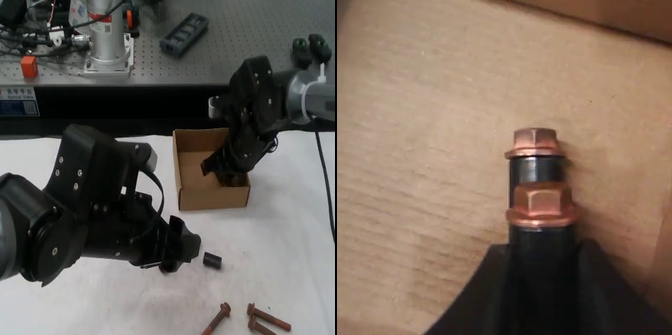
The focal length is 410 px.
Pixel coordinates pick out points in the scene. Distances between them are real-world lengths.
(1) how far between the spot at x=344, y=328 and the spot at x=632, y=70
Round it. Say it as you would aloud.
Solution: Thirteen centimetres.
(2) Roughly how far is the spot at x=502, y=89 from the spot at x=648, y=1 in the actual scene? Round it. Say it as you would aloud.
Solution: Five centimetres.
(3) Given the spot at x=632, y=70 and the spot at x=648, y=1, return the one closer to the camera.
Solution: The spot at x=648, y=1.
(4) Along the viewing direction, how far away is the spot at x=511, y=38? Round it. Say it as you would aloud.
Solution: Fourteen centimetres.
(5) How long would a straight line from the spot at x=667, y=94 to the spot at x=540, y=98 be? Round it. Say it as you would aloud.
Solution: Four centimetres.
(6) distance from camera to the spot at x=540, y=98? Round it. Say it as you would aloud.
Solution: Fourteen centimetres.
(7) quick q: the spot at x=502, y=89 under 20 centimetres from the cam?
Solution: Yes.
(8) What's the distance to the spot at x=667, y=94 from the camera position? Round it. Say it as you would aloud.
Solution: Fourteen centimetres.
